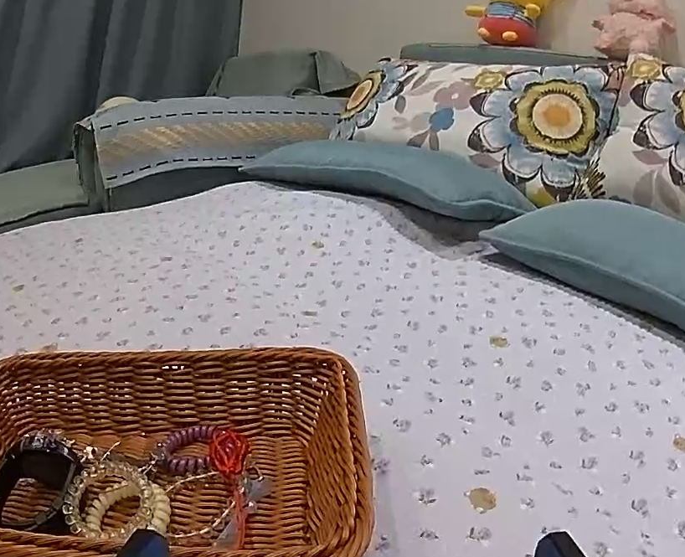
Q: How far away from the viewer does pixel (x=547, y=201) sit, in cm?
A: Depth: 88.3 centimeters.
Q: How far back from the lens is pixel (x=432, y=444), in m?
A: 0.356 meters or so.
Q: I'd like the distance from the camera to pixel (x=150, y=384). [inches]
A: 13.7 inches, roughly.
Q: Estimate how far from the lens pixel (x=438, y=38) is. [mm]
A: 1446 millimeters, roughly.
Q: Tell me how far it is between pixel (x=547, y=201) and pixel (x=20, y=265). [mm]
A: Somewhere around 900 millimeters.
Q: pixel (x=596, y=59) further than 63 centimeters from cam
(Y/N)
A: Y
